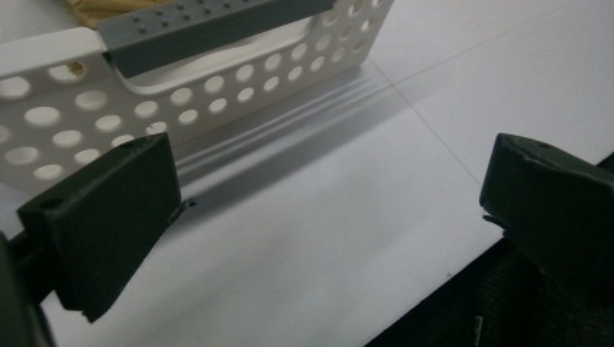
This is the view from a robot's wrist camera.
In this photo, of the spot at (433,187) and the spot at (422,75), the one closer to the camera is the spot at (433,187).
As far as I can tell, the spot at (519,175) is 77mm from the camera.
The spot at (587,200) is at a depth of 62mm.
The spot at (239,216) lies at roughly 151mm from the camera.
